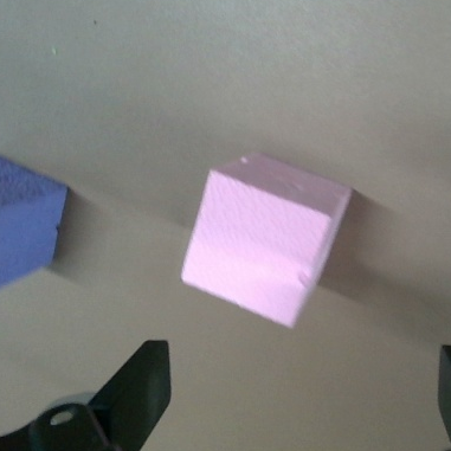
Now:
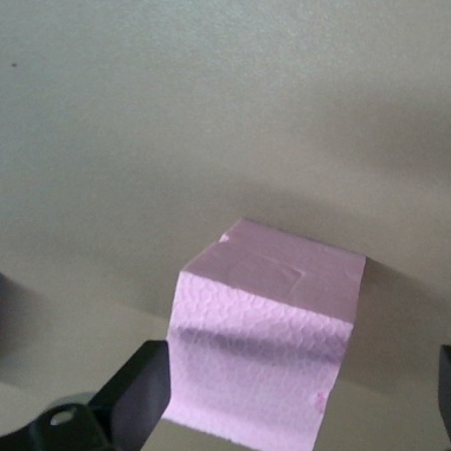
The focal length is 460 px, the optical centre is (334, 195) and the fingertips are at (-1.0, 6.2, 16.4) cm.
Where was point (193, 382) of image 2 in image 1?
[212, 255]
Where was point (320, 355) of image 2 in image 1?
[305, 239]
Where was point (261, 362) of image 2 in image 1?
[261, 243]
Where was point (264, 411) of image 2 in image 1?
[262, 281]
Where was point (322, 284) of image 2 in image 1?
[314, 195]
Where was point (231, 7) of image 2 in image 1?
out of view
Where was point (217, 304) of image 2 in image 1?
[234, 195]
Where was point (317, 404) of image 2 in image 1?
[300, 277]
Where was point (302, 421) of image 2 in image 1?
[289, 290]
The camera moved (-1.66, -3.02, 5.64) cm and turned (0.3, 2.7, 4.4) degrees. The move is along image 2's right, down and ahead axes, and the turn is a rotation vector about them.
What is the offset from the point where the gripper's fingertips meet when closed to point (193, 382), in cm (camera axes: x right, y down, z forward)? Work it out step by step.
Match in image 1: (212, 255)
Lens distortion: small
With the camera's turn undone = (212, 255) rotated by (-0.3, -2.7, -4.4) degrees = (194, 268)
Disparity in y = 268 - 382 = -114 px
Pixels from centre = 268 - 195 = 73 px
Depth = (focal length * move down - pixels from centre * move ahead) / disparity = (460 * (-3.02) - 73 * 5.64) / (-114) = (-1389.2 - 411.72) / (-114) = -1800.92 / (-114) = 15.8 cm
Right of the camera = (x - centre x) * depth / focal length = (193 - 334) * 15.8 / 460 = -4.8 cm
Down from the camera = (y - centre y) * depth / focal length = (382 - 195) * 15.8 / 460 = 6.4 cm
Offset = (right, down, depth) - fingertips = (-4.8, 6.4, 15.8) - (-1.0, 6.2, 16.4) = (-3.8, 0.2, -0.6) cm
If I closed now, would that point be between the fingertips? maybe
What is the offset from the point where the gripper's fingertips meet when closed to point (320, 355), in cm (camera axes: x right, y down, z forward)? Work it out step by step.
Match in image 1: (305, 239)
Lens distortion: small
With the camera's turn undone = (305, 239) rotated by (-0.3, -2.7, -4.4) degrees = (287, 245)
Disparity in y = 245 - 355 = -110 px
Pixels from centre = 245 - 195 = 50 px
Depth = (focal length * move down - pixels from centre * move ahead) / disparity = (460 * (-3.02) - 50 * 5.64) / (-110) = (-1389.2 - 282) / (-110) = -1671.2 / (-110) = 15.2 cm
Right of the camera = (x - centre x) * depth / focal length = (320 - 334) * 15.2 / 460 = -0.5 cm
Down from the camera = (y - centre y) * depth / focal length = (355 - 195) * 15.2 / 460 = 5.3 cm
Offset = (right, down, depth) - fingertips = (-0.5, 5.3, 15.2) - (-1.0, 6.2, 16.4) = (0.5, -0.9, -1.2) cm
If I closed now, would that point be between the fingertips? maybe
